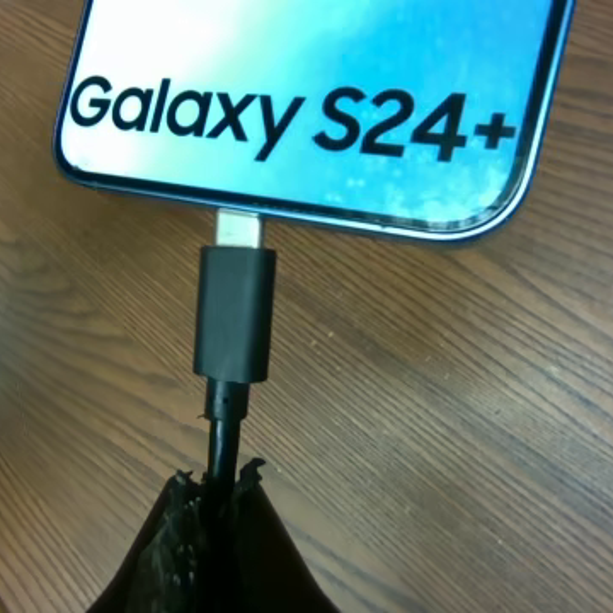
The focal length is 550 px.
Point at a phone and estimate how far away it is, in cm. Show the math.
Pixel: (341, 113)
Edge pixels: (58, 120), (545, 120)
Size in pixels = 545 − 58 = 487 px
True size ≈ 7.1 cm
Distance from the camera = focal length × true size / size in pixels = 550 × 7.1 / 487 = 8.0 cm
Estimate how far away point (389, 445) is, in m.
0.286
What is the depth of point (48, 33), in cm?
47.8
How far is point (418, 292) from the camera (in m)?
0.300
